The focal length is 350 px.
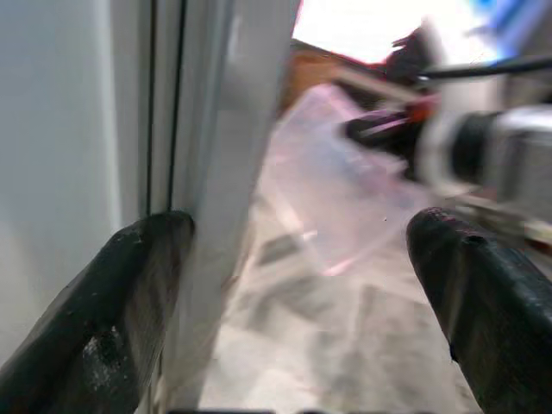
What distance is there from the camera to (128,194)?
0.11 m

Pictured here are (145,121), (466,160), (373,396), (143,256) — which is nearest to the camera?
(143,256)

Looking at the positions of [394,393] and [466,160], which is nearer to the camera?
[466,160]

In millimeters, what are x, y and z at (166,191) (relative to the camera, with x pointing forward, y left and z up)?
(106, 33, 5)

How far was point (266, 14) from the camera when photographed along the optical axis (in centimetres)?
7.1

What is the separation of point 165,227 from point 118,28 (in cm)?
4.5

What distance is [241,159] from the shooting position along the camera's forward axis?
91mm

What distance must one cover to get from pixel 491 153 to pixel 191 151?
0.18 meters

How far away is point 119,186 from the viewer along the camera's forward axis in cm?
10.8

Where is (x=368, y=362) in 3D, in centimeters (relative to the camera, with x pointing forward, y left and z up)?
(90.1, -23.7, -39.4)

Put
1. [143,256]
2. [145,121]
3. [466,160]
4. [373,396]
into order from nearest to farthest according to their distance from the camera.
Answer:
[143,256], [145,121], [466,160], [373,396]

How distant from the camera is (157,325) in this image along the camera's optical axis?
0.08m

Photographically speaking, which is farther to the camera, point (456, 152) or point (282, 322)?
point (282, 322)

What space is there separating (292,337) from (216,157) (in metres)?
0.88

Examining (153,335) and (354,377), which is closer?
(153,335)

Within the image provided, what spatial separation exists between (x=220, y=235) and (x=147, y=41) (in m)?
0.05

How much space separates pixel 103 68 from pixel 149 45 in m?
0.01

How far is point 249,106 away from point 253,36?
0.051 feet

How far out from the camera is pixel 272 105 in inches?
3.34

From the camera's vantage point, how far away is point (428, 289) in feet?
0.30

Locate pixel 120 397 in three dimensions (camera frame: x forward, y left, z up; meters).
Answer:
(0.064, 0.029, -0.034)

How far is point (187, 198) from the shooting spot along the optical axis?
0.10 meters

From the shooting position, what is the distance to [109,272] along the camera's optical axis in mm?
63
